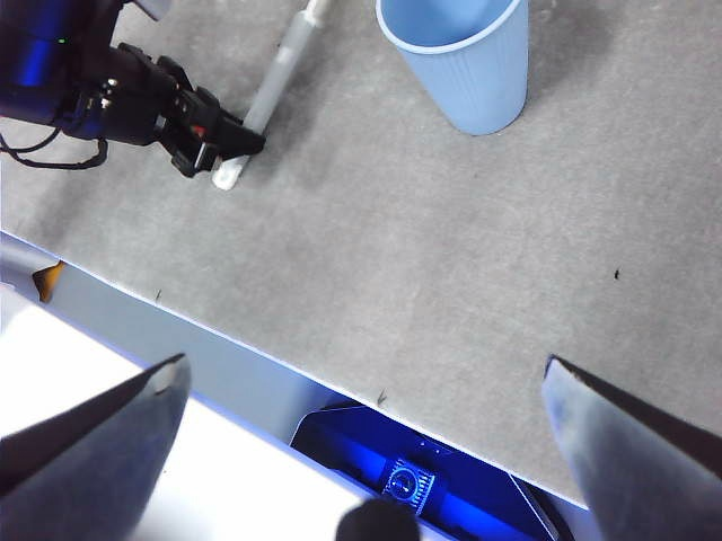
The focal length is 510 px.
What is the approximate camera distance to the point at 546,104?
13.54 inches

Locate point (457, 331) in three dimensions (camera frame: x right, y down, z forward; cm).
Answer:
(5.6, 4.0, 32.3)

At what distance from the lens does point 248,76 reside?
462 millimetres

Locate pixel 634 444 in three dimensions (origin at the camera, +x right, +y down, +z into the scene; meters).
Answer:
(0.042, 0.028, 0.081)

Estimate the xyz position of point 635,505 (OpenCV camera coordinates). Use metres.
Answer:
(0.042, 0.038, 0.081)

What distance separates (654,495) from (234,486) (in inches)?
12.83

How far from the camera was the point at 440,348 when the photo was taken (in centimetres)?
32.5

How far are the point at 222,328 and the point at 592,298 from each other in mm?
264

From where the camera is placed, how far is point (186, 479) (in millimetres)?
365

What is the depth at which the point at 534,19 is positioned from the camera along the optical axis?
0.366 m

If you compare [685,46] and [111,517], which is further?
[685,46]

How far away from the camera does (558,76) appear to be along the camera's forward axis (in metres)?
0.346

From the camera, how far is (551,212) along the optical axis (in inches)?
12.68

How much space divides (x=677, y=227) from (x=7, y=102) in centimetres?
38.9

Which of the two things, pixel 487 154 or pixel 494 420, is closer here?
pixel 494 420

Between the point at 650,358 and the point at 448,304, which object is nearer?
the point at 650,358

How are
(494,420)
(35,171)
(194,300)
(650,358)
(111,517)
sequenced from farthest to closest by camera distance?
(35,171), (194,300), (494,420), (650,358), (111,517)

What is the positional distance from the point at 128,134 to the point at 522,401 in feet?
1.030

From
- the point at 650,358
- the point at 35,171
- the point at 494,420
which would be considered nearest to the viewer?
the point at 650,358

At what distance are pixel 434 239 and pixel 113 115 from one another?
0.746 ft

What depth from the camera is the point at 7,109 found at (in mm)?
295

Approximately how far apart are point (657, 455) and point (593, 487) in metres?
0.021

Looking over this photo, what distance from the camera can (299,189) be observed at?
0.404 m
